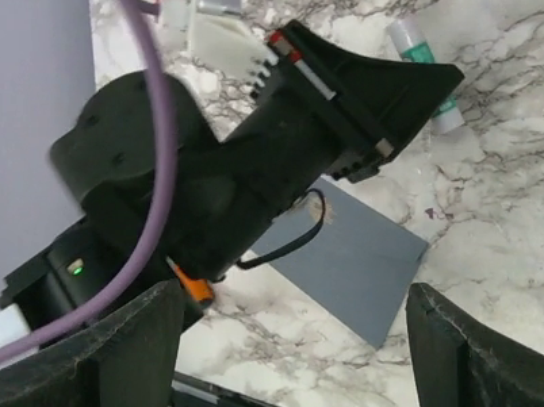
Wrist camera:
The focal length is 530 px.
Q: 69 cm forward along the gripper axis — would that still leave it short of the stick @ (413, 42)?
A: no
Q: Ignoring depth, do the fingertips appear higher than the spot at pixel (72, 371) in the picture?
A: Yes.
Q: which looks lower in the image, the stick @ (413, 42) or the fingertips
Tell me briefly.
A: In the image, the fingertips appear lower than the stick @ (413, 42).
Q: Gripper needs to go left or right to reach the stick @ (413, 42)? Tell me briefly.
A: Right.
